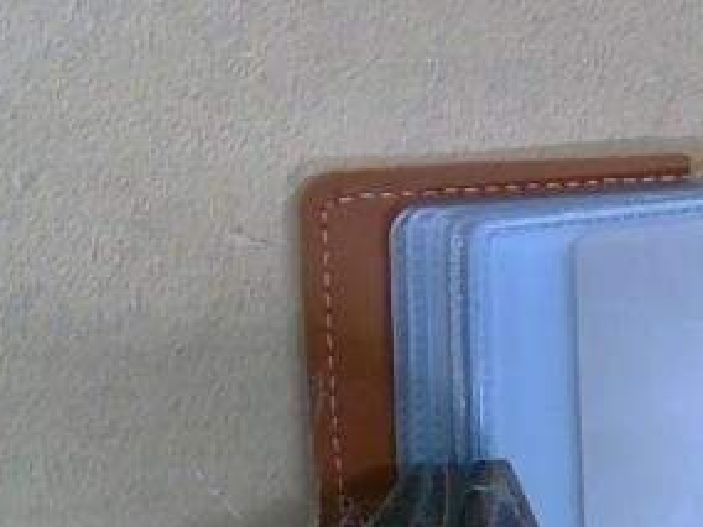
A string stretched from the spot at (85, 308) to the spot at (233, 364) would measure 2.0 centimeters.
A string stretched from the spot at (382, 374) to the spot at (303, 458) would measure 1.7 centimeters.
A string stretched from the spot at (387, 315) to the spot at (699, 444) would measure 5.0 centimeters.
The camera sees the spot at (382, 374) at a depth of 15.2 centimeters.
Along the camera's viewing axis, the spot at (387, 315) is 15.0 centimeters out.
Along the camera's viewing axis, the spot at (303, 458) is 15.4 centimeters out.
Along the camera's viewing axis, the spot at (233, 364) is 14.8 centimeters out.
